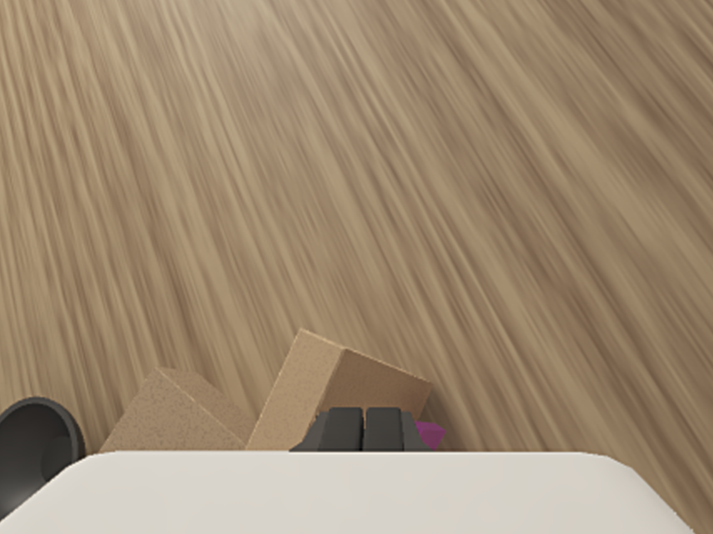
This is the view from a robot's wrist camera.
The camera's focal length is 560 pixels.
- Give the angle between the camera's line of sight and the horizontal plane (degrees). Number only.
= 64
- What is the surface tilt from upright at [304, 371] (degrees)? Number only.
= 90
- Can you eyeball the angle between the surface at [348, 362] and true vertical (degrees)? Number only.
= 1
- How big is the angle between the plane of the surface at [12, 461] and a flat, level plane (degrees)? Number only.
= 48
